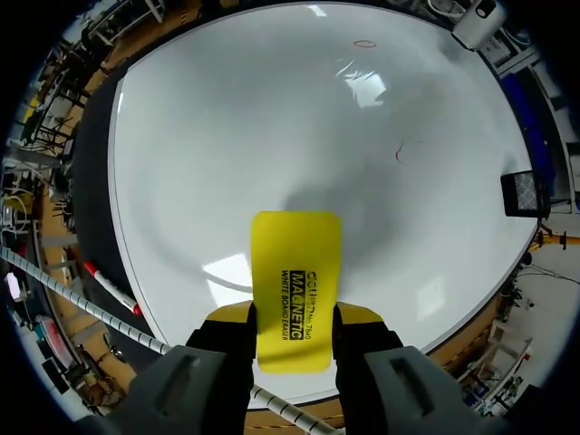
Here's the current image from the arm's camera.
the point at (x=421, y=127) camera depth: 16.6 cm.
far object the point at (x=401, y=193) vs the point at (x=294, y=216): The point at (x=401, y=193).
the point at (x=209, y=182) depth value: 16.3 cm.
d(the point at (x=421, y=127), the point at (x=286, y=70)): 16.7 cm.
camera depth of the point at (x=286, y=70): 16.2 cm.
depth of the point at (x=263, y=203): 16.4 cm.
